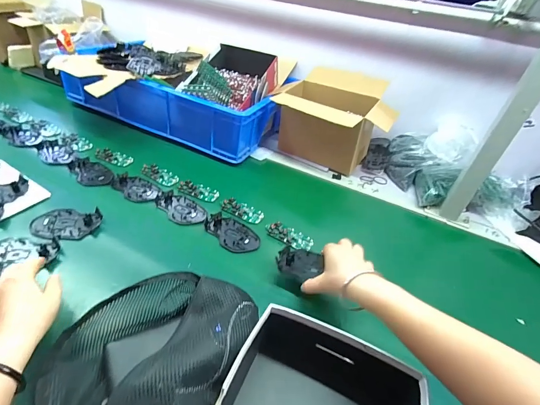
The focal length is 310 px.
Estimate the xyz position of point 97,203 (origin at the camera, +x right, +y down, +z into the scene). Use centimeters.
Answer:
(-34.7, 0.1, 60.3)

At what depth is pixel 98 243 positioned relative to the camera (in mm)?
538

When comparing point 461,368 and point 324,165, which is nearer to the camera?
point 461,368

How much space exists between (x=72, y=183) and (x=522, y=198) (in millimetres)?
1003

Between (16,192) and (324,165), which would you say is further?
(324,165)

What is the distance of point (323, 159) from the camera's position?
85.9 cm

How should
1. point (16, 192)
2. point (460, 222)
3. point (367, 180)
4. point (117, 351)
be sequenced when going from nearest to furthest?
point (117, 351) < point (16, 192) < point (460, 222) < point (367, 180)

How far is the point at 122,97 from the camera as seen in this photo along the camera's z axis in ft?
2.742

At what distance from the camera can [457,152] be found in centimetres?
85.0

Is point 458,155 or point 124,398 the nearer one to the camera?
point 124,398

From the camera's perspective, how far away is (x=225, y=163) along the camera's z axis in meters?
0.811

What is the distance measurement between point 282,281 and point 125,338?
248mm

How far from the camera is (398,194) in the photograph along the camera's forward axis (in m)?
0.803

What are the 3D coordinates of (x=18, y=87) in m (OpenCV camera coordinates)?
(-0.951, -0.434, 1.119)

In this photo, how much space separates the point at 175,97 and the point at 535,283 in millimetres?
920

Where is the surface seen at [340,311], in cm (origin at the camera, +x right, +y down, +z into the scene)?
(11.4, 17.8, 51.3)

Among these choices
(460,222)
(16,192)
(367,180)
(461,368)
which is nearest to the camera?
(461,368)

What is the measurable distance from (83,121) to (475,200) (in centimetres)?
115.1

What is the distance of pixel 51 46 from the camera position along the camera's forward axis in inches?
35.74

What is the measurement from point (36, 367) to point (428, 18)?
107.2 centimetres

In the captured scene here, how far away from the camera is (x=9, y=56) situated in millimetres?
1077

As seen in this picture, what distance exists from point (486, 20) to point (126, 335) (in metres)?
0.956

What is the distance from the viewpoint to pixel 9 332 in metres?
0.319
